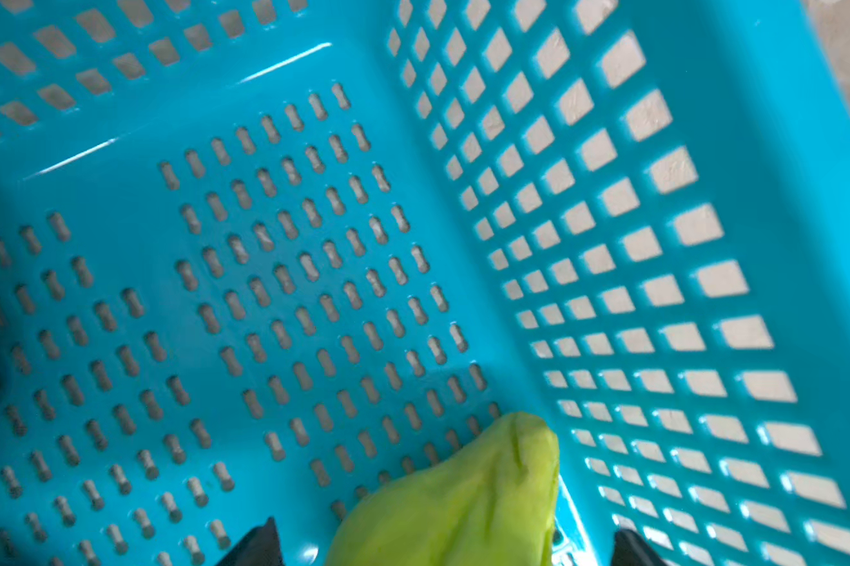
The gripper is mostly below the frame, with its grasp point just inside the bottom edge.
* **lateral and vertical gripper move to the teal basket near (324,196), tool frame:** 4.0cm left, 5.2cm up
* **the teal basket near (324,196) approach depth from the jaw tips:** 9.1cm
